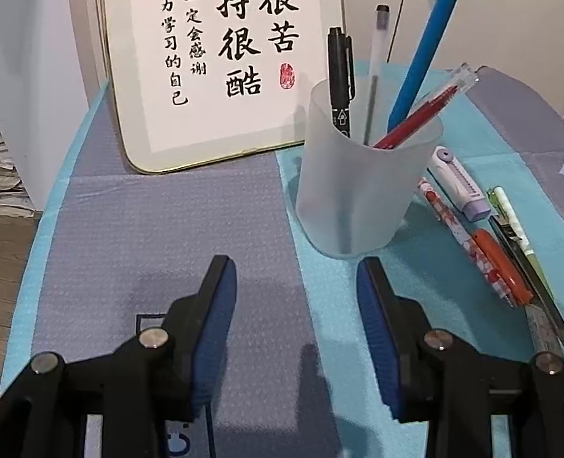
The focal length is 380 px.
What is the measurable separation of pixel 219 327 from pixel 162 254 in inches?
5.75

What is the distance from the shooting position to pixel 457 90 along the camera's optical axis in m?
0.176

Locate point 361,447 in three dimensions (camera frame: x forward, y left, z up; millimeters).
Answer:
(169, -38, -115)

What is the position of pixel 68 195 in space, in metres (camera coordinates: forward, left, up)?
(0.254, 0.163, 0.020)

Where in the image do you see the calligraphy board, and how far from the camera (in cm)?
(219, 15), 24.2 cm

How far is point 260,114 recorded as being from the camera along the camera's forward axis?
0.288 meters

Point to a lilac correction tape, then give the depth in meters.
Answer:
[459, 182], 0.281 meters

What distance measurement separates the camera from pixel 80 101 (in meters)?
0.571

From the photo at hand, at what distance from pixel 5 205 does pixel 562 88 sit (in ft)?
4.843

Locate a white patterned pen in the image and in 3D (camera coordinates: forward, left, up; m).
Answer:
(454, 225), at (0.261, -0.127, 0.000)

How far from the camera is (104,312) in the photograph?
0.670 feet

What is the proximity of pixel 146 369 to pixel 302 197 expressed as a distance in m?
0.182

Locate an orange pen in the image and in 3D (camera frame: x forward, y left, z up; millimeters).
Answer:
(502,269), at (235, -155, -34)

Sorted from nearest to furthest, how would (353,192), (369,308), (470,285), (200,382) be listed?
1. (200,382)
2. (369,308)
3. (353,192)
4. (470,285)

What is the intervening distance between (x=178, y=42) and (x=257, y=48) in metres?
0.061

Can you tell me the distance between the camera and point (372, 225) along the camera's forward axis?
0.735 feet

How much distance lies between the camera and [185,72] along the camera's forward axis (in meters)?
0.252

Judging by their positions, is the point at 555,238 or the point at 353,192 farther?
the point at 555,238

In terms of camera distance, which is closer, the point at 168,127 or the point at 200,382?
the point at 200,382

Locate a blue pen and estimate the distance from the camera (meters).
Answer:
[429, 47], 0.172 meters

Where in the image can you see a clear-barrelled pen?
(377, 58)

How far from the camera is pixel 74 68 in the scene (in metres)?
0.519

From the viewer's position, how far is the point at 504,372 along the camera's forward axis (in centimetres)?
6.8
